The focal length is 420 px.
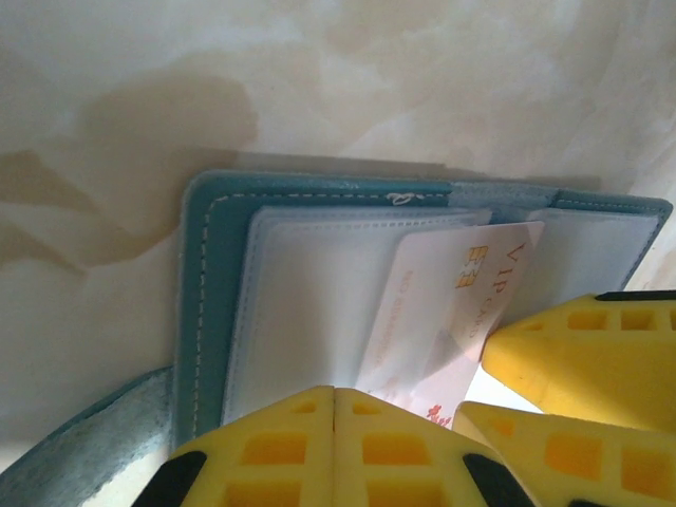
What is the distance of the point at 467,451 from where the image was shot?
0.065 meters

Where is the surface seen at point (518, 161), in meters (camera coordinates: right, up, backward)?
(0.048, 0.025, -0.107)

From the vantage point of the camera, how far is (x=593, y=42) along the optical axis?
9.9cm

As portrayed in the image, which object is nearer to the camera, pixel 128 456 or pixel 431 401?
pixel 128 456

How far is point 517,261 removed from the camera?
117mm

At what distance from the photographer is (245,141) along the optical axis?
69 mm

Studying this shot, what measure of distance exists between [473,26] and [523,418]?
0.275 ft

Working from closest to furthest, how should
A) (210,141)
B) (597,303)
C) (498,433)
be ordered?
(210,141) < (498,433) < (597,303)

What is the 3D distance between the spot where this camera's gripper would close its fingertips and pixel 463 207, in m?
0.055

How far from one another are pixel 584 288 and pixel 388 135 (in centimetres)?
11.4

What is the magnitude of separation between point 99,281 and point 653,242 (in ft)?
0.653

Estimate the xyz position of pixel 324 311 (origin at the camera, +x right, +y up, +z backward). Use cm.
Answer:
(-0.1, -1.1, -8.8)

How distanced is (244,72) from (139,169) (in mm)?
22

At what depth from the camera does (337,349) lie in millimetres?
96

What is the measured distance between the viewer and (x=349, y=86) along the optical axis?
0.073 meters

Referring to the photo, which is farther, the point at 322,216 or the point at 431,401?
the point at 431,401

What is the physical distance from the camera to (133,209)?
65 millimetres

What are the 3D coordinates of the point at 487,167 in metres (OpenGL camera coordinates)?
(0.039, 0.022, -0.102)

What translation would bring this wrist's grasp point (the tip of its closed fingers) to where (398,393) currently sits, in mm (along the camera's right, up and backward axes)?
(18, -4, -23)

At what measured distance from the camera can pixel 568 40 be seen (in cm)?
9.5

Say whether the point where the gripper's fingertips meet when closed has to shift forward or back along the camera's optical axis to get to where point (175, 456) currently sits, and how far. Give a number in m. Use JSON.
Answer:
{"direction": "back", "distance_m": 0.030}

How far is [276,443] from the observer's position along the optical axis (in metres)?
0.073

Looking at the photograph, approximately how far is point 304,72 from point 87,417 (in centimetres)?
7.4

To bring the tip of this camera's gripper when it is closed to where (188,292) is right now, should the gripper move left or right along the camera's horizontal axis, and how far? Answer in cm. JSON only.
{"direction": "left", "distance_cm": 2.6}

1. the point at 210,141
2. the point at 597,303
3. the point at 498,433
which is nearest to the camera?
the point at 210,141

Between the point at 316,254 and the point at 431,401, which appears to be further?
the point at 431,401

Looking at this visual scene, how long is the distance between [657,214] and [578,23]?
10.6cm
